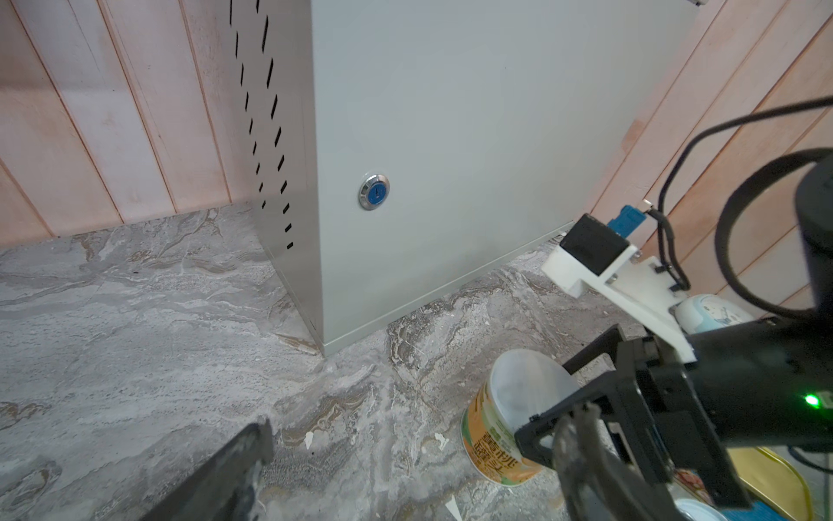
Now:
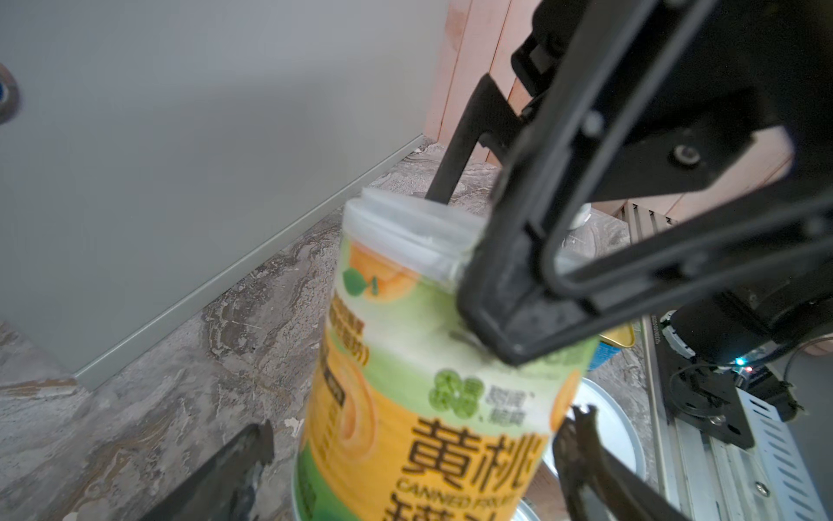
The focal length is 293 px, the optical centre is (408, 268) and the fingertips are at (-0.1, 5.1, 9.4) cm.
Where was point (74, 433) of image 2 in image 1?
[314, 381]
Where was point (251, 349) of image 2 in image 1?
[416, 367]
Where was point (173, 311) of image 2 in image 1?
[376, 321]
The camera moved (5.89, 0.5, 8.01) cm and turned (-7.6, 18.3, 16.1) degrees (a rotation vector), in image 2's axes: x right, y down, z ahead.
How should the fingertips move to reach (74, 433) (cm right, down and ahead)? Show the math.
Same point in image 1: (314, 381)
Lens distortion: small
Without the rotation = (314, 381) rotated by (7.6, -18.3, -16.1) degrees = (241, 389)
Parallax in x = 241 − 74 = 167 px
Pixels from centre = 241 − 408 = -167 px
Depth = (focal length × move right − pixels from centre × move ahead) ÷ parallax = (293 × 5.89 − (-167) × 8.01) ÷ 167 = (1725.77 − (-1337.67)) ÷ 167 = 3063.44 ÷ 167 = 18.3 cm
Right of the camera ≈ -21.0 cm
Down from the camera ≈ 9.6 cm
Offset = (right, down, depth) − fingertips = (-21.0, 9.6, 18.3) − (-0.1, 5.1, 9.4) = (-20.9, 4.5, 8.9) cm
If I closed now, would that point be between the fingertips? no
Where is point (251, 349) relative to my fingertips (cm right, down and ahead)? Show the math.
Same point in image 1: (416, 367)
Lens distortion: small
Without the rotation = (416, 367) rotated by (7.6, -18.3, -16.1) degrees = (345, 335)
Parallax in x = 345 − 251 = 94 px
Pixels from centre = 345 − 408 = -63 px
Depth = (focal length × move right − pixels from centre × move ahead) ÷ parallax = (293 × 5.89 − (-63) × 8.01) ÷ 94 = (1725.77 − (-504.63)) ÷ 94 = 2230.4 ÷ 94 = 23.7 cm
Right of the camera ≈ -12.6 cm
Down from the camera ≈ 6.1 cm
Offset = (right, down, depth) − fingertips = (-12.6, 6.1, 23.7) − (-0.1, 5.1, 9.4) = (-12.5, 1.0, 14.3) cm
If I closed now, would that point be between the fingertips? no
